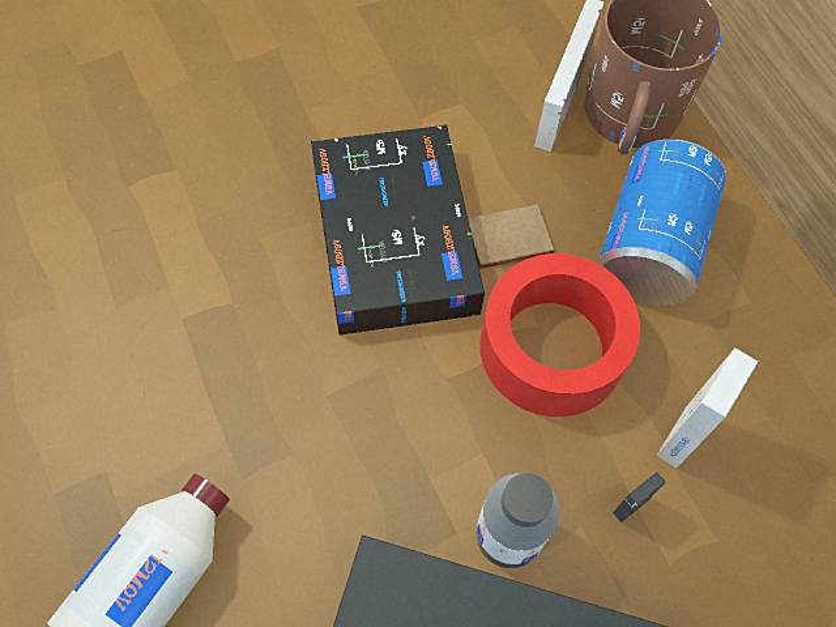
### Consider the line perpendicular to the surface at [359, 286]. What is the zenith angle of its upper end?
Approx. 0°.

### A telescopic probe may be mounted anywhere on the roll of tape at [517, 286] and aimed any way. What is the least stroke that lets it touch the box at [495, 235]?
Approx. 2.2 cm.

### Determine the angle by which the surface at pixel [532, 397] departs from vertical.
Approx. 0°.

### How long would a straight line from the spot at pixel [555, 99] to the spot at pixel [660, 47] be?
Approx. 12.9 cm.

